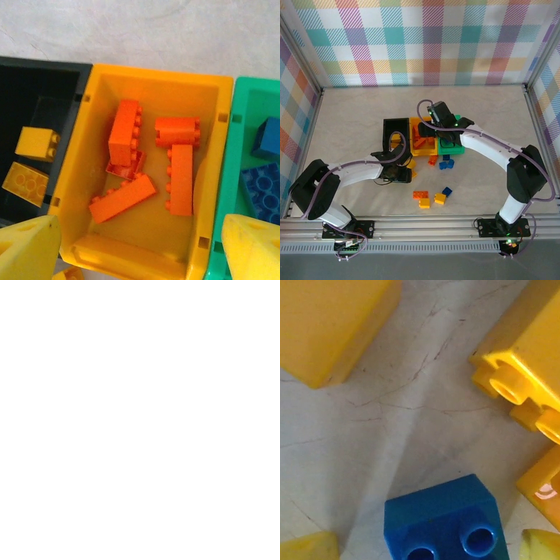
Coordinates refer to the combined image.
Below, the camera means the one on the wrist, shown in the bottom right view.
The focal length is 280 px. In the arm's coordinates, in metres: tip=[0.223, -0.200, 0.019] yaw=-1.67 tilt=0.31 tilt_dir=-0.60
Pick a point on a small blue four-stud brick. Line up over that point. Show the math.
Small blue four-stud brick: pixel (447, 551)
Spot straight below the gripper: (428, 544)
Offset right in the picture ≈ 0.003 m
Offset up in the picture ≈ 0.007 m (measured in the arm's xy plane; from this camera angle, the point appears below the landing spot)
Picture right, in the arm's axes = (cos(yaw), sin(yaw)) = (cos(-1.67), sin(-1.67)) = (-0.099, -0.995)
Picture up, in the arm's axes = (-sin(yaw), cos(yaw)) = (0.995, -0.099)
Move = offset right × picture right + offset up × picture up = 0.003 × (-0.099, -0.995) + 0.007 × (0.995, -0.099) = (0.007, -0.004) m
Goal = tip + move = (0.223, -0.200) + (0.007, -0.004) = (0.230, -0.204) m
Distance to move = √(0.007² + (-0.004)²) = 0.008 m
Lined up before moving (within 0.02 m)? 0.008 < 0.02, so yes
